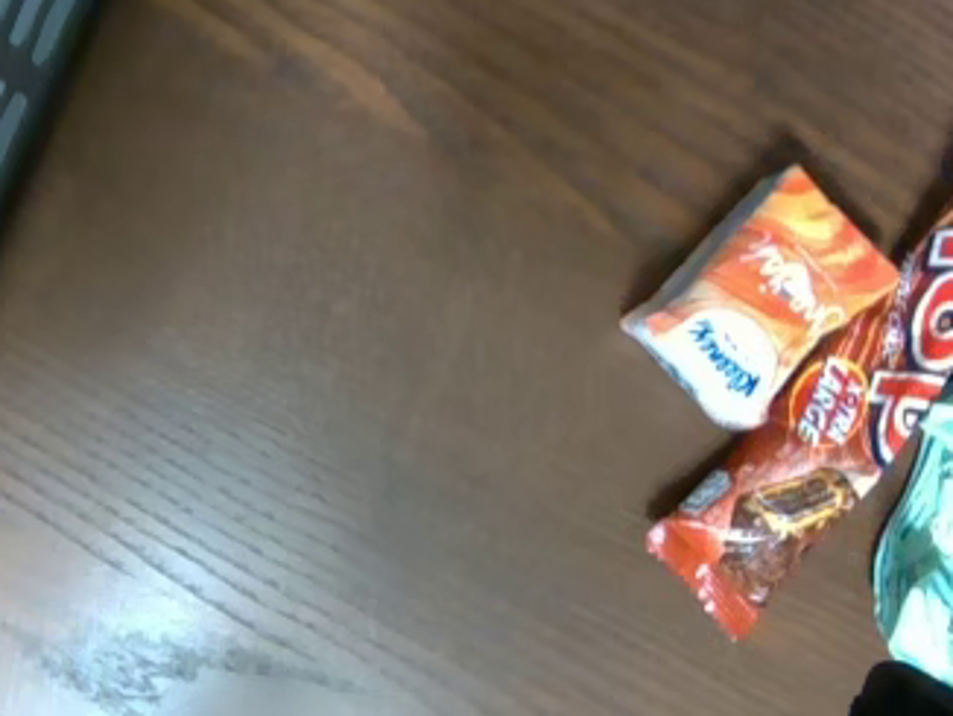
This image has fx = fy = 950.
Checking: how far is the orange snack packet located at (784,273) from my camera right now, in millimetres? Answer in a sentence.
Answer: It's roughly 298 millimeters from the lens.
If you measured the orange snack packet located at (784,273) with a tape, what would you get along its longest side, in millimetres? Answer in a sentence.
Answer: I make the orange snack packet located at (784,273) about 74 millimeters.
width of the orange snack packet located at (784,273), in millimetres? Answer in a sentence.
Answer: It measures about 48 millimeters.
